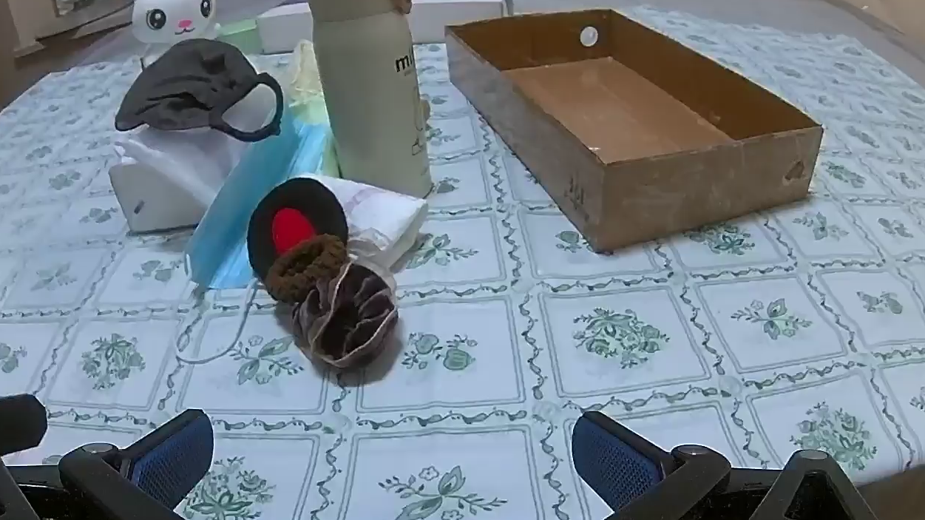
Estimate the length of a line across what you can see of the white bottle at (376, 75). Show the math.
Actual size ≈ 6.3 cm
Edges: (321, 82), (415, 71)
Size in the image = √((415 − 321)² + (82 − 71)²) = 95 px
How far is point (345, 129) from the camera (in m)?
0.368
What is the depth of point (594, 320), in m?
0.287
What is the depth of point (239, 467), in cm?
24.4
